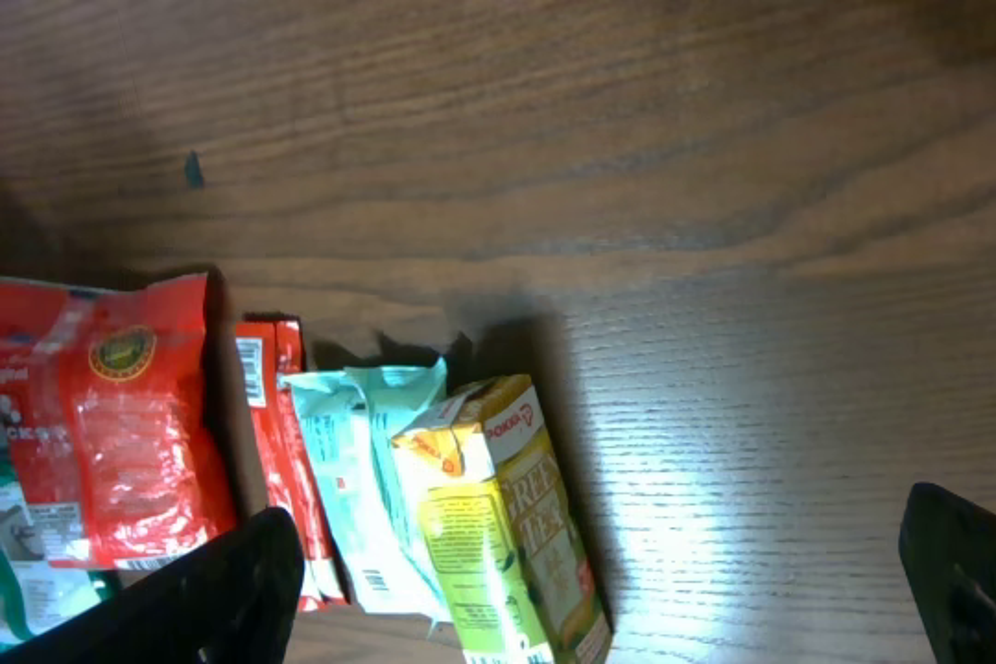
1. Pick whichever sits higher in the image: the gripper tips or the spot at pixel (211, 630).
the gripper tips
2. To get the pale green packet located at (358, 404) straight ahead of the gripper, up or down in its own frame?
down
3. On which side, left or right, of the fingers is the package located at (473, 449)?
left
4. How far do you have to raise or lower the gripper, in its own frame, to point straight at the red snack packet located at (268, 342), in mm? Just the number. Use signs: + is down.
51
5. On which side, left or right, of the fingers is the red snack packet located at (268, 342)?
left
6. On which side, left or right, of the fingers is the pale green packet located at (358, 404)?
left
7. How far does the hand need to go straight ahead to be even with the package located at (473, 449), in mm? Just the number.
100
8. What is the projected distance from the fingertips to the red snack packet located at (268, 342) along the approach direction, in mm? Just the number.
180
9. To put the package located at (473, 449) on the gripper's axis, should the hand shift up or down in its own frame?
down
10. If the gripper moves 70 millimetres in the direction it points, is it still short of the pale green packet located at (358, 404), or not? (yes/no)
yes
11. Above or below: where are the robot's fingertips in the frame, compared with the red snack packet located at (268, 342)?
below
